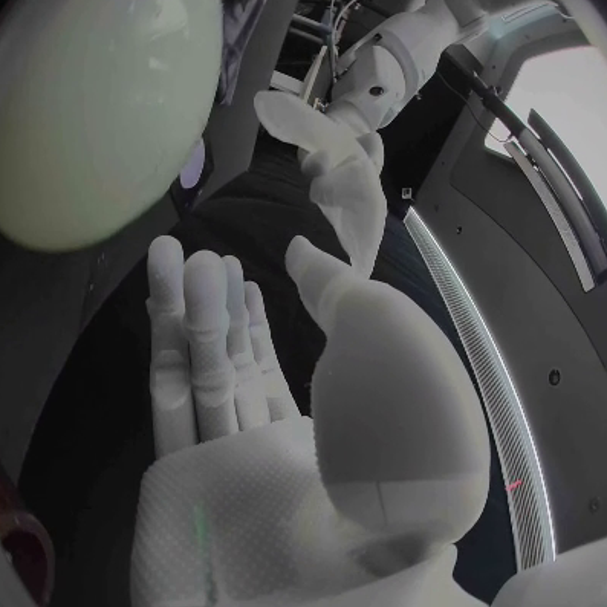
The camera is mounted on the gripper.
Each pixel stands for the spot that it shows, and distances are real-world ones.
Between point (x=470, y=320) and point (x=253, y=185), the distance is 171cm.
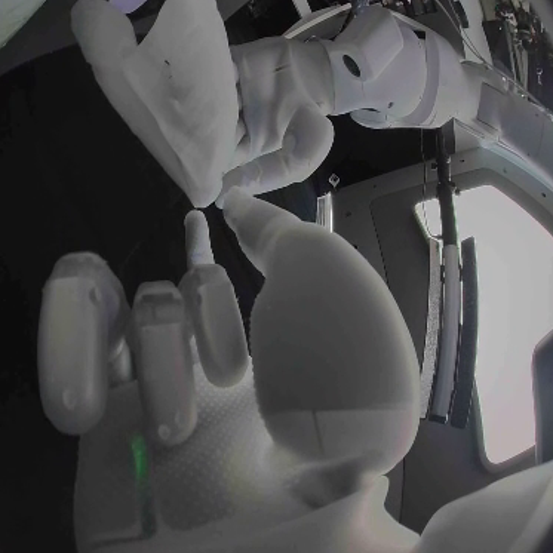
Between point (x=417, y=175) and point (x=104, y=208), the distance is 293cm.
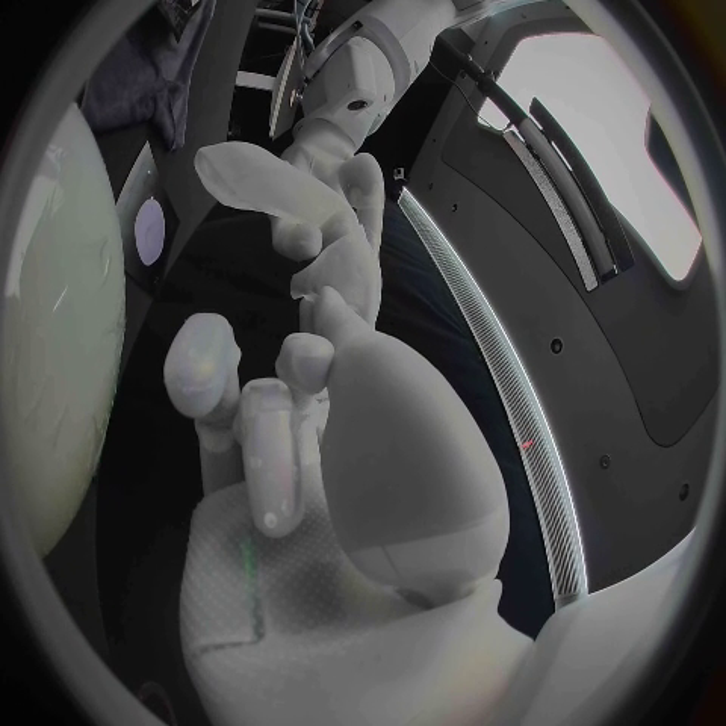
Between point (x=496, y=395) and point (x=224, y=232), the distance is 171cm.
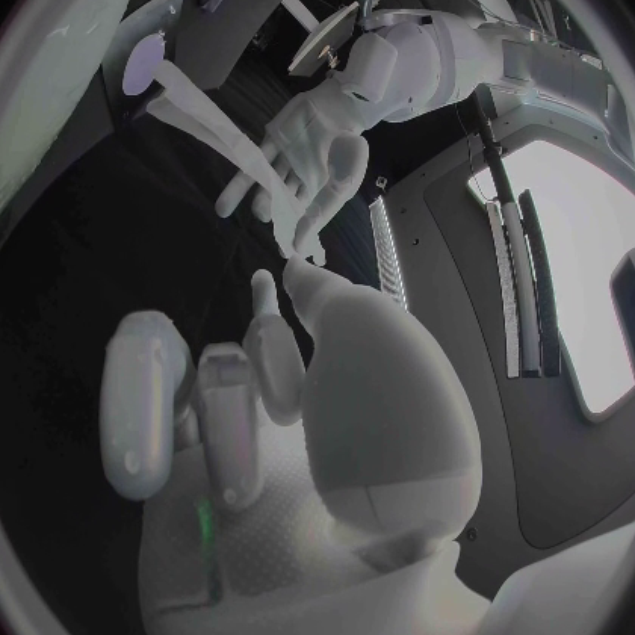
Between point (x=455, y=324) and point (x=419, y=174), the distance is 171cm.
